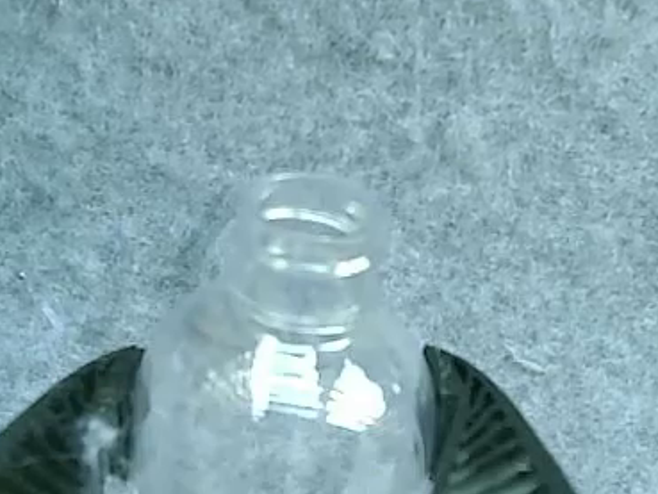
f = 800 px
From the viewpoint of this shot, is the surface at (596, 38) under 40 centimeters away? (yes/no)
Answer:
yes
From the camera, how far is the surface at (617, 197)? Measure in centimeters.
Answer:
The camera is 25.6 centimeters from the surface at (617, 197).
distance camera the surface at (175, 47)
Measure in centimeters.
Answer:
Approximately 22.1 centimeters.
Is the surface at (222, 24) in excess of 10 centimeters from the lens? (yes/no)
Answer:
yes
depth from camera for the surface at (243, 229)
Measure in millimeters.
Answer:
232 millimeters.
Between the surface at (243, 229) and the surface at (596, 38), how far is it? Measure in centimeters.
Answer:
It's about 11.9 centimeters.
